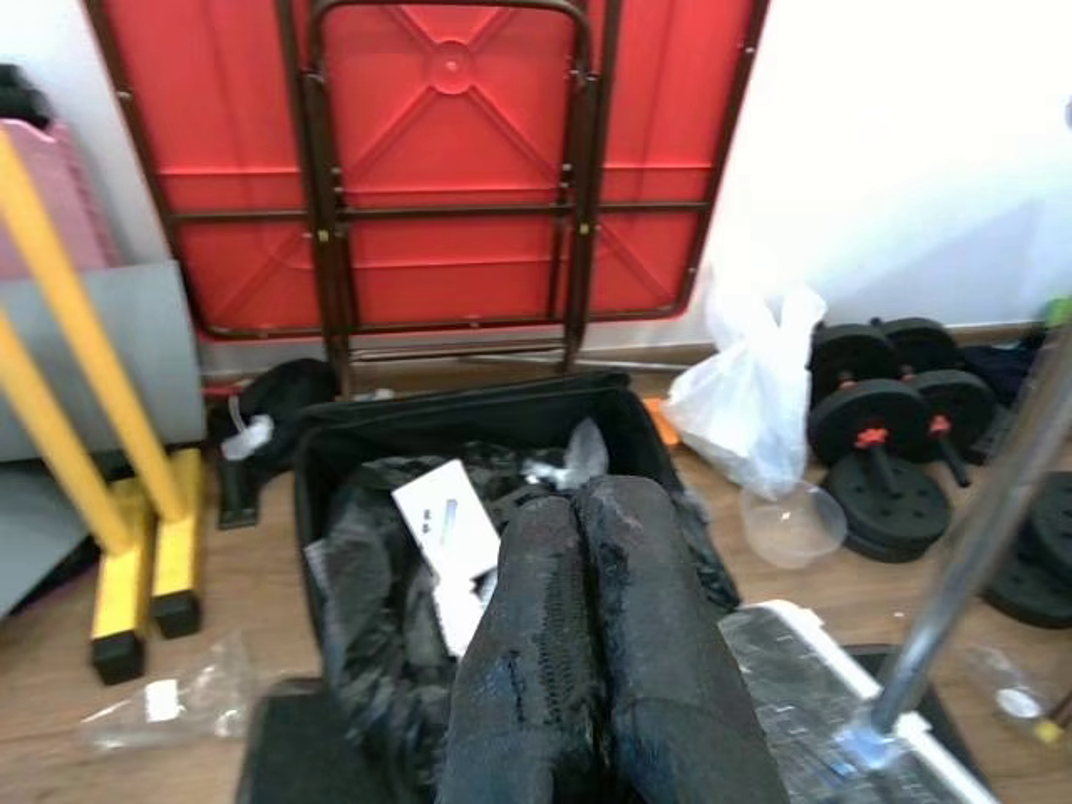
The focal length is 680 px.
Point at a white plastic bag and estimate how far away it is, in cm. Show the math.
Location: (739, 406)
Endpoints: (729, 478), (752, 292)
Size in pixels = √((752 - 729)² + (478 - 292)²) = 187 px
Real size ≈ 33.5 cm
Distance from the camera = focal length · real size / size in pixels = 680 · 33.5 / 187 = 121.8 cm
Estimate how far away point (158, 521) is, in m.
1.067
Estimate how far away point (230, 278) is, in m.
1.054
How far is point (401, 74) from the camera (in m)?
0.909
